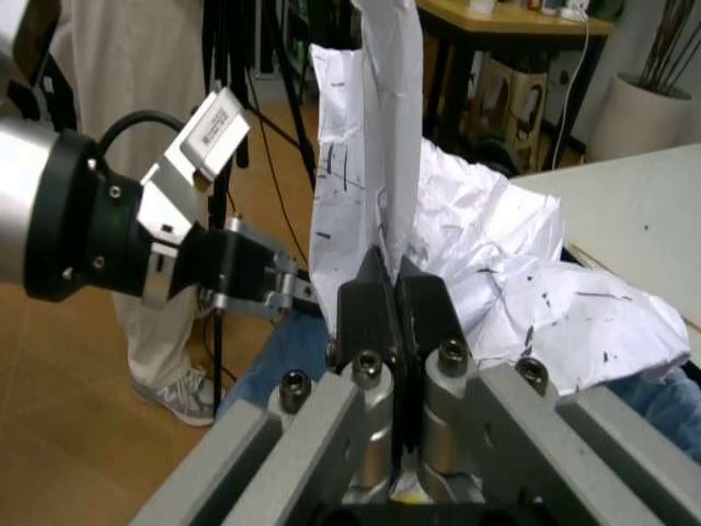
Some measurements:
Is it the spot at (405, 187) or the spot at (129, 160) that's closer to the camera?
spot at (405, 187)
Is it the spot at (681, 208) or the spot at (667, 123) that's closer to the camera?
spot at (681, 208)
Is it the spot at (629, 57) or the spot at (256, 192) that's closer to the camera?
spot at (256, 192)
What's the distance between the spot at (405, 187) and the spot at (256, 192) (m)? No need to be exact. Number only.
1.7
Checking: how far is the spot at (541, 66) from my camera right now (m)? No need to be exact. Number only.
2.0
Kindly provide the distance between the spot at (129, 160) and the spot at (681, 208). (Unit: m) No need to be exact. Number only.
0.8
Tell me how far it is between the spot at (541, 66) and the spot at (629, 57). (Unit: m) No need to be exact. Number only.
0.7
